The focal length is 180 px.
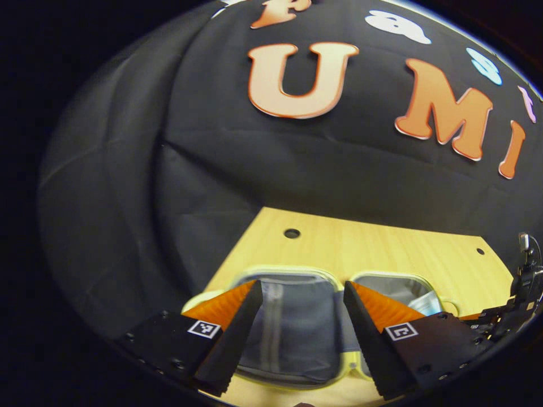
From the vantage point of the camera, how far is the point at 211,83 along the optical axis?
0.49 meters

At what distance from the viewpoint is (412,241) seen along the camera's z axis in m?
0.54

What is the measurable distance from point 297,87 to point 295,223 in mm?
543

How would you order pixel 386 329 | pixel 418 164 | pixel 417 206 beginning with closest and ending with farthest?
pixel 386 329 < pixel 418 164 < pixel 417 206

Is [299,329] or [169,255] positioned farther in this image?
[169,255]

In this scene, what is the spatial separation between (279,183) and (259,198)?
0.396ft

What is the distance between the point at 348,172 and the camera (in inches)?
21.51

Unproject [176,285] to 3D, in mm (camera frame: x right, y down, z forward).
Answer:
(-574, 514, 839)

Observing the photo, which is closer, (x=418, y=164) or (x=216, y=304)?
(x=216, y=304)

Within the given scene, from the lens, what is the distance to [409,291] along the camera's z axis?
1.047 feet

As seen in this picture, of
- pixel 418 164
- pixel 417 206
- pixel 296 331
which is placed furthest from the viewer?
pixel 417 206

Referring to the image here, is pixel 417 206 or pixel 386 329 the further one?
pixel 417 206

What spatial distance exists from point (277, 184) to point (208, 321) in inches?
23.97

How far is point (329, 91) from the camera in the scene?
0.41 meters

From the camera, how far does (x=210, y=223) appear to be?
2.685ft

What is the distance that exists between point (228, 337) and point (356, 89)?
603 millimetres

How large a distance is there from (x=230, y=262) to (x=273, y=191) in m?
0.34

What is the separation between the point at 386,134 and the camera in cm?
42.4

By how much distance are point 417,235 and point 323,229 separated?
0.42m

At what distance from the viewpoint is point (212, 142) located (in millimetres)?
630

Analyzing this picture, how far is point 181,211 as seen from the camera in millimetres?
773

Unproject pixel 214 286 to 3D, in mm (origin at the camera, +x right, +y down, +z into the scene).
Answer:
(-155, 234, 401)

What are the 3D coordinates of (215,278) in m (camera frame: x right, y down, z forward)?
(-0.156, 0.221, 0.428)
